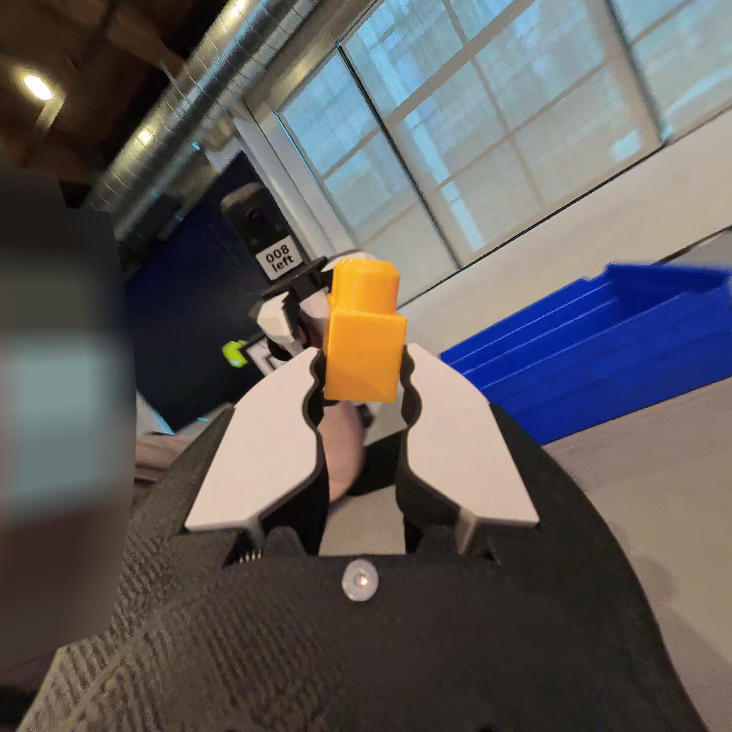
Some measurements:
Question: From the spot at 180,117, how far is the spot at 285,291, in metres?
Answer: 2.82m

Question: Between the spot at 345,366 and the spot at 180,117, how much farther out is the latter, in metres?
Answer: 2.04m

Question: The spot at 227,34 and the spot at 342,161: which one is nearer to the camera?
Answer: The spot at 227,34

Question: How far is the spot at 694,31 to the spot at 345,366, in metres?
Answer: 3.50m

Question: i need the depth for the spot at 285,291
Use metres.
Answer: 0.27m

